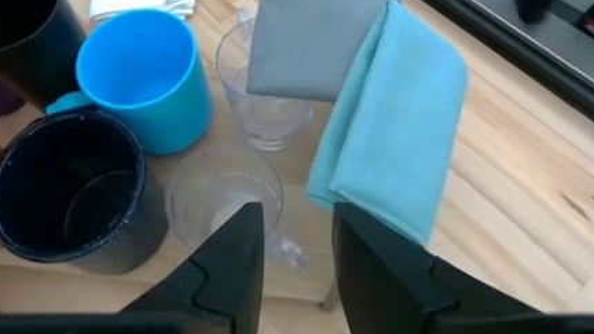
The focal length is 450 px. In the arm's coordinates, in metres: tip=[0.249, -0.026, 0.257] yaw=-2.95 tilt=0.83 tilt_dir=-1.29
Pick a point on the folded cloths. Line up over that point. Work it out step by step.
Folded cloths: at (389, 118)
Where the gripper would land: (303, 320)
Gap right in the picture: about 0.047 m
Gap up in the picture: about 0.080 m
Picture right, in the arm's axes = (cos(yaw), sin(yaw)) = (cos(-2.95), sin(-2.95)) = (-0.982, -0.190)
Picture up, in the arm's axes = (-sin(yaw), cos(yaw)) = (0.190, -0.982)
Move = gap right * picture right + gap up * picture up = 0.047 * (-0.982, -0.190) + 0.080 * (0.190, -0.982) = (-0.031, -0.087) m
Goal = tip + move = (0.249, -0.026) + (-0.031, -0.087) = (0.218, -0.113) m
Length of the move = sqrt((-0.031)^2 + (-0.087)^2) = 0.092 m
Already lined up (within 0.02 m)? 0.092 >= 0.02, so no
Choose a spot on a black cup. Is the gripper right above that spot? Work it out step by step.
Black cup: at (11, 17)
Where the gripper would land: (303, 320)
Gap right in the picture: about -0.206 m
Gap up in the picture: about 0.196 m
Picture right, in the arm's axes = (cos(yaw), sin(yaw)) = (cos(-2.95), sin(-2.95)) = (-0.982, -0.190)
Picture up, in the arm's axes = (-sin(yaw), cos(yaw)) = (0.190, -0.982)
Move = gap right * picture right + gap up * picture up = -0.206 * (-0.982, -0.190) + 0.196 * (0.190, -0.982) = (0.240, -0.153) m
Goal = tip + move = (0.249, -0.026) + (0.240, -0.153) = (0.489, -0.179) m
Length of the move = sqrt(0.240^2 + (-0.153)^2) = 0.285 m
Lined up (within 0.02 m)? 0.285 >= 0.02, so no
